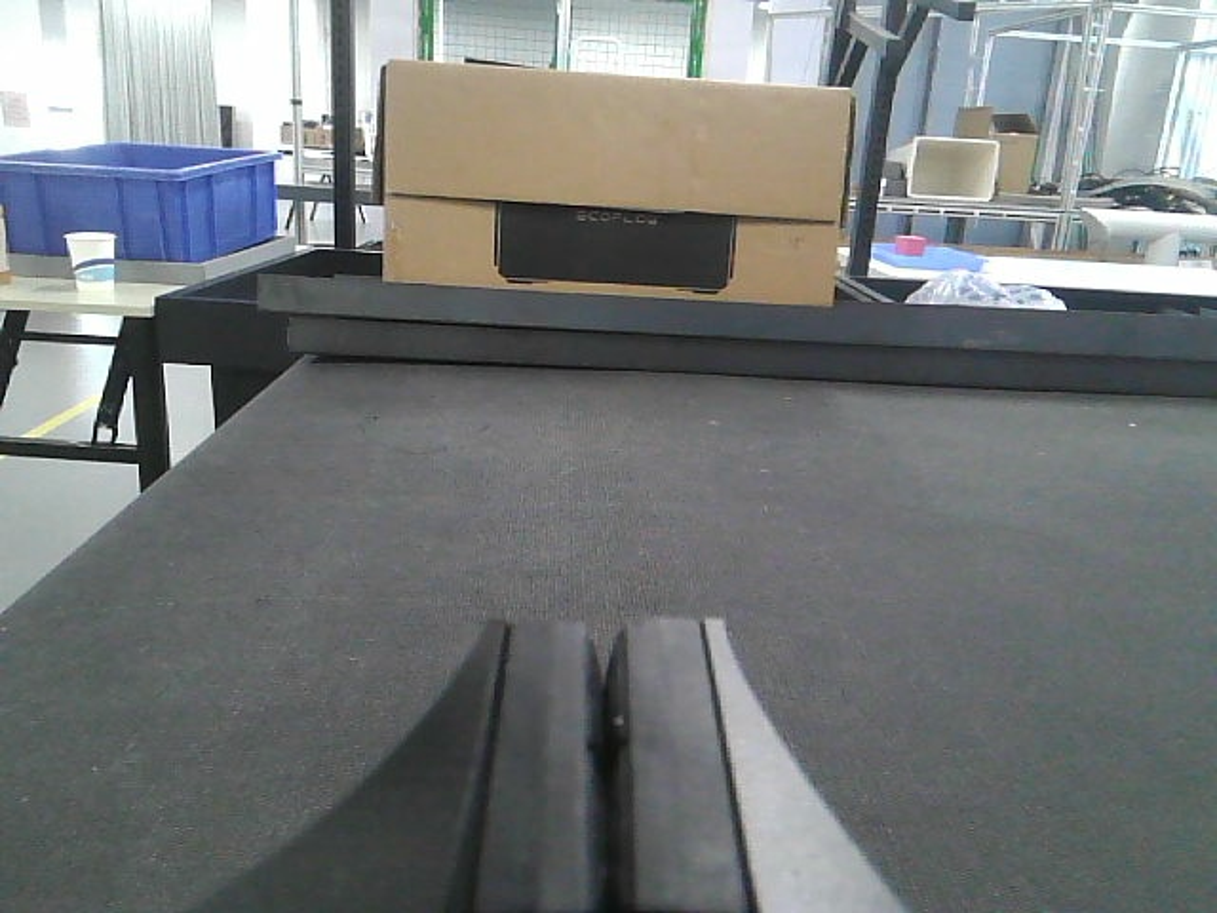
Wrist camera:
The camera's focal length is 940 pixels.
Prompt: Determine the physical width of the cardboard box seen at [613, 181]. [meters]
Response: roughly 0.207m

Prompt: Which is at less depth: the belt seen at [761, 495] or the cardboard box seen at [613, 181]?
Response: the belt

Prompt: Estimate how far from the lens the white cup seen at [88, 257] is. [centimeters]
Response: roughly 136.5cm

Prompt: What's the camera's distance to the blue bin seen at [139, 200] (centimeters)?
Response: roughly 143.5cm

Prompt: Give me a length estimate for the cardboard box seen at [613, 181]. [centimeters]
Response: roughly 45.3cm

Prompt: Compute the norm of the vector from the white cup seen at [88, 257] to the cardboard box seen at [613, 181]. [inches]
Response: roughly 34.1in

